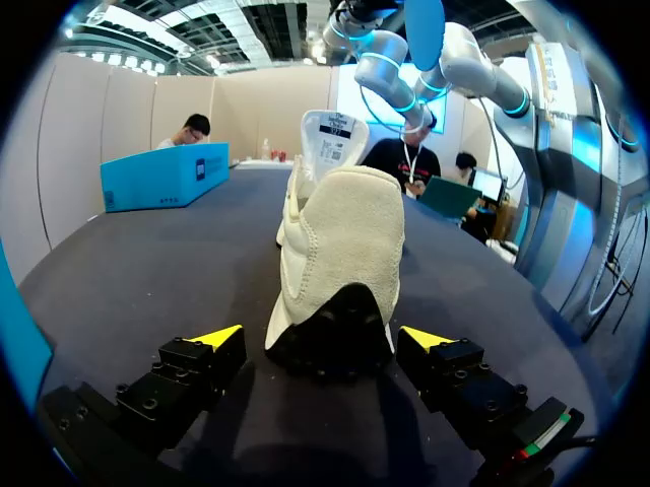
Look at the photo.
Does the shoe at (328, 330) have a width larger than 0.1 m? No
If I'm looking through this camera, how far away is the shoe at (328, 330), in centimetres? 10.5
